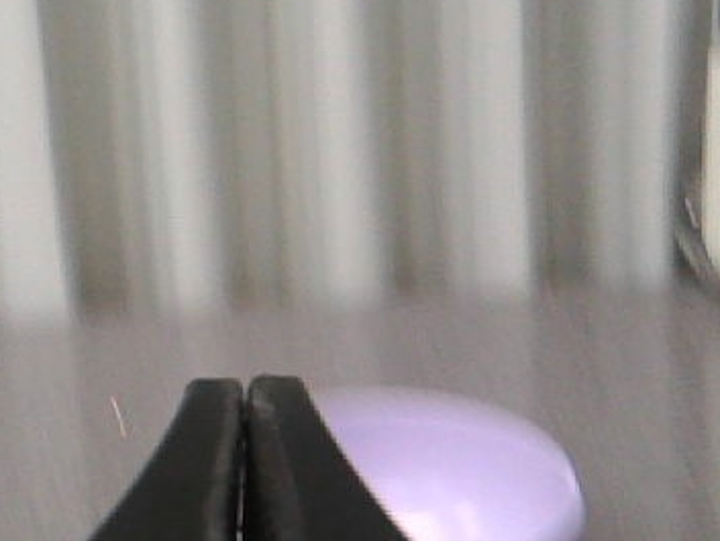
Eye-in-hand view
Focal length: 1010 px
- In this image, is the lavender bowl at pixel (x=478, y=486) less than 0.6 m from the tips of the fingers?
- Yes
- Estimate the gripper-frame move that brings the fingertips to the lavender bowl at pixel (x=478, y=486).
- Right: 0.092 m, down: 0.176 m, forward: 0.229 m
